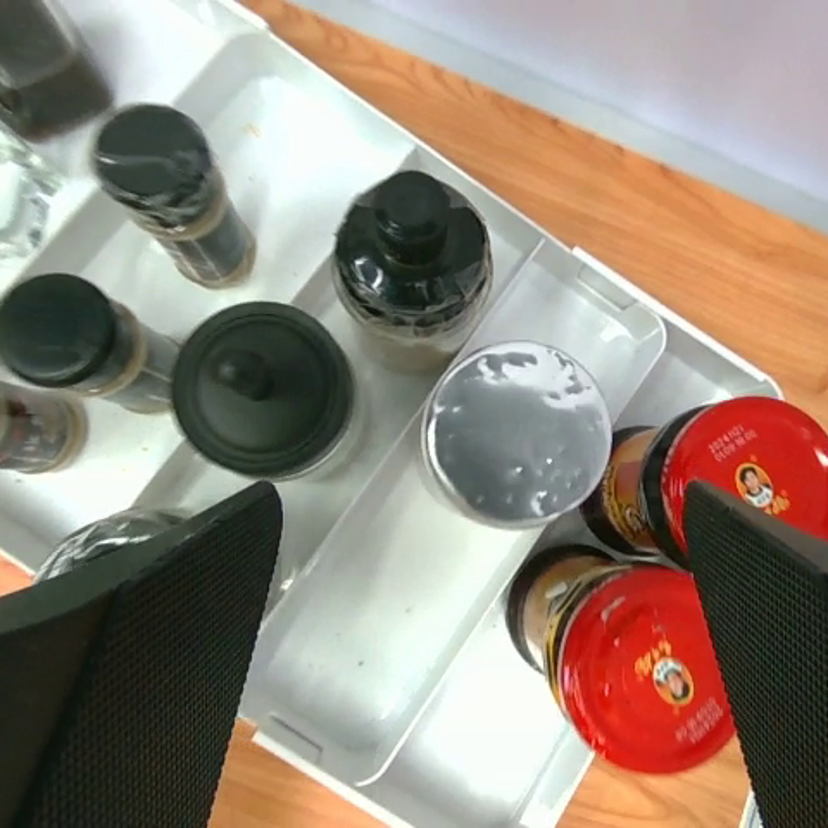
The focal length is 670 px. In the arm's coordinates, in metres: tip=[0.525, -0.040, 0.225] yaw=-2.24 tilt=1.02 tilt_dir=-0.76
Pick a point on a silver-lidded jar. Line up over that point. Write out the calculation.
Silver-lidded jar: at (516, 418)
Where the gripper would land: (459, 505)
Offset right in the image ≈ 0.017 m
Offset up in the image ≈ 0.026 m
Image right, in the arm's axes = (cos(yaw), sin(yaw)) = (cos(-2.24), sin(-2.24)) = (-0.620, -0.784)
Image up, in the arm's axes = (-sin(yaw), cos(yaw)) = (0.784, -0.620)
Move = offset right × image right + offset up × image up = 0.017 × (-0.620, -0.784) + 0.026 × (0.784, -0.620) = (0.010, -0.029) m
Target = tip + move = (0.525, -0.040) + (0.010, -0.029) = (0.535, -0.069) m
Length of the move = √(0.010² + (-0.029)²) = 0.031 m
Lined up to begin with (within 0.02 m)? 0.031 ≥ 0.02, so no
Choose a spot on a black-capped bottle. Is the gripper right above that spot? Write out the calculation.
Black-capped bottle: at (413, 249)
Where the gripper would land: (459, 505)
Offset right in the image ≈ -0.014 m
Offset up in the image ≈ 0.086 m
Image right, in the arm's axes = (cos(yaw), sin(yaw)) = (cos(-2.24), sin(-2.24)) = (-0.620, -0.784)
Image up, in the arm's axes = (-sin(yaw), cos(yaw)) = (0.784, -0.620)
Move = offset right × image right + offset up × image up = -0.014 × (-0.620, -0.784) + 0.086 × (0.784, -0.620) = (0.076, -0.042) m
Target = tip + move = (0.525, -0.040) + (0.076, -0.042) = (0.601, -0.082) m
Length of the move = √(0.076² + (-0.042)²) = 0.087 m
Lined up (within 0.02 m)? 0.087 ≥ 0.02, so no
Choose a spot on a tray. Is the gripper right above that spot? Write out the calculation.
Tray: at (388, 685)
Where the gripper would land: (459, 505)
Offset right in the image ≈ -0.019 m
Offset up in the image ≈ -0.087 m
Image right, in the arm's axes = (cos(yaw), sin(yaw)) = (cos(-2.24), sin(-2.24)) = (-0.620, -0.784)
Image up, in the arm's axes = (-sin(yaw), cos(yaw)) = (0.784, -0.620)
Move = offset right × image right + offset up × image up = -0.019 × (-0.620, -0.784) + (-0.087) × (0.784, -0.620) = (-0.056, 0.069) m
Target = tip + move = (0.525, -0.040) + (-0.056, 0.069) = (0.469, 0.029) m
Length of the move = √((-0.056)² + 0.069²) = 0.089 m
Lined up (within 0.02 m)? 0.089 ≥ 0.02, so no
